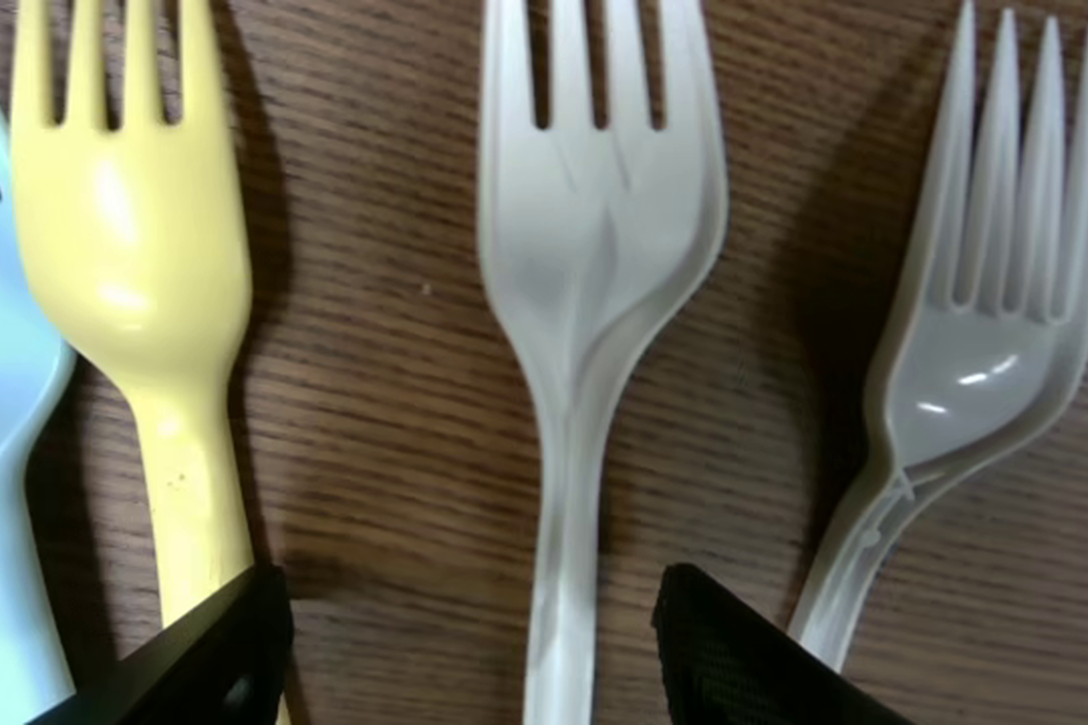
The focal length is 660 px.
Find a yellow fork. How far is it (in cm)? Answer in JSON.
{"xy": [127, 204], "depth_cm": 7.4}
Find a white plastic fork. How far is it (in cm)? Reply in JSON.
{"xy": [988, 339], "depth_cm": 8.6}
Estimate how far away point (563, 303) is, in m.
0.08
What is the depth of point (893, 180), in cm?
9.0
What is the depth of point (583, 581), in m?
0.10
